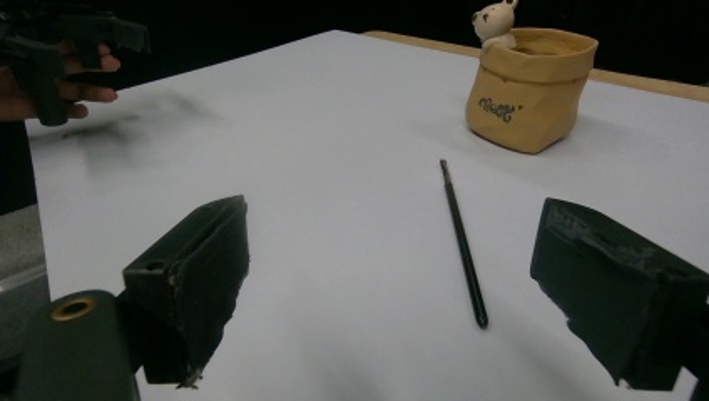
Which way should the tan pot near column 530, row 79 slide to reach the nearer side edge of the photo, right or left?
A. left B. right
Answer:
B
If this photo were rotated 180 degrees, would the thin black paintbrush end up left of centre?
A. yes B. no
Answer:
A
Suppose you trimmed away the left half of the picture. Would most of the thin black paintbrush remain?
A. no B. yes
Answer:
B
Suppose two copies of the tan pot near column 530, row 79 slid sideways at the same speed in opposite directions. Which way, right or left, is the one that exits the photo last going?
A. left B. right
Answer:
A
